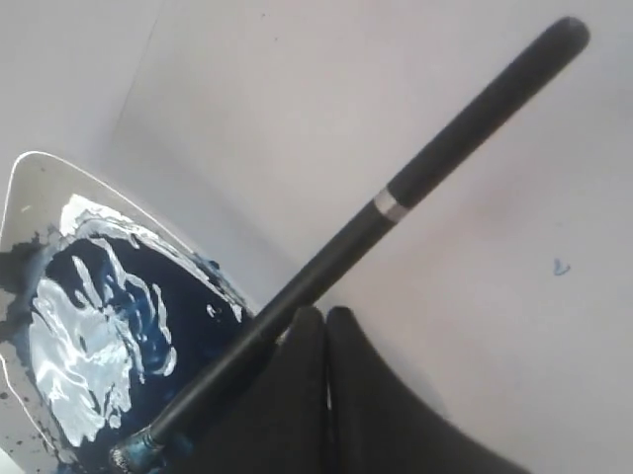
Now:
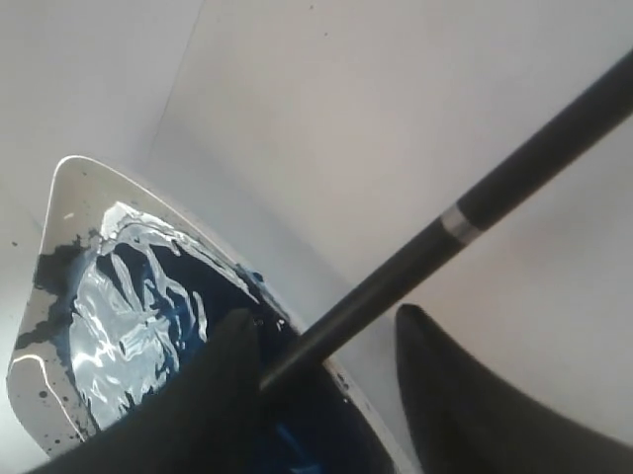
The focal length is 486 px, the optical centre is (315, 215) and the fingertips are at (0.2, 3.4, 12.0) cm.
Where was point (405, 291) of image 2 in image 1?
[346, 268]
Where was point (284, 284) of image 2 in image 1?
[240, 273]
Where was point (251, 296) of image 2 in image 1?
[208, 284]
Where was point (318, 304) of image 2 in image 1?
[273, 285]
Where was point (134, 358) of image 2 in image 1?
[95, 355]
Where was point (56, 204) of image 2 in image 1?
[14, 202]
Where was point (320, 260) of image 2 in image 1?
[274, 247]
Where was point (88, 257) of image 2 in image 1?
[47, 254]
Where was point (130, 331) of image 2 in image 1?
[90, 327]
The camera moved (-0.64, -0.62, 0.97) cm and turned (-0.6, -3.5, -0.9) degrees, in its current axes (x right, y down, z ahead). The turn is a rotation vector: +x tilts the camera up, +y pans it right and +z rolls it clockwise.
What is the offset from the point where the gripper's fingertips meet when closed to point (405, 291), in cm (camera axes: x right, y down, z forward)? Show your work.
Same point in image 1: (346, 268)
Lens distortion: small
Corrected for the turn = (346, 268) rotated by (0.6, 3.5, 0.9) degrees = (375, 264)
Shift in x = 375 - 405 = -30 px
Pixels from centre = 375 - 315 = 60 px
Depth = (focal length * move right - pixels from centre * move ahead) / shift = (486 * (-0.64) - 60 * 0.97) / (-30) = (-311.04 - 58.2) / (-30) = -369.24 / (-30) = 12.3 cm
Right of the camera = (x - centre x) * depth / focal length = (405 - 315) * 12.3 / 486 = 2.3 cm
Down from the camera = (y - centre y) * depth / focal length = (291 - 215) * 12.3 / 486 = 1.9 cm
Offset = (right, down, depth) - fingertips = (2.3, 1.9, 12.3) - (0.2, 3.4, 12.0) = (2.1, -1.5, 0.3) cm
Between the fingers? maybe
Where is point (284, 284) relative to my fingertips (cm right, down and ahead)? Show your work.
Same point in image 1: (240, 273)
Lens distortion: small
Corrected for the turn = (240, 273) rotated by (0.6, 3.5, 0.9) degrees = (269, 266)
Shift in y = 266 - 284 = -18 px
Pixels from centre = 266 - 215 = 51 px
Depth = (focal length * move down - pixels from centre * move ahead) / shift = (486 * (-0.62) - 51 * 0.97) / (-18) = (-301.32 - 49.47) / (-18) = -350.79 / (-18) = 19.5 cm
Right of the camera = (x - centre x) * depth / focal length = (284 - 315) * 19.5 / 486 = -1.2 cm
Down from the camera = (y - centre y) * depth / focal length = (284 - 215) * 19.5 / 486 = 2.8 cm
Offset = (right, down, depth) - fingertips = (-1.2, 2.8, 19.5) - (0.2, 3.4, 12.0) = (-1.4, -0.6, 7.5) cm
Between the fingers? no
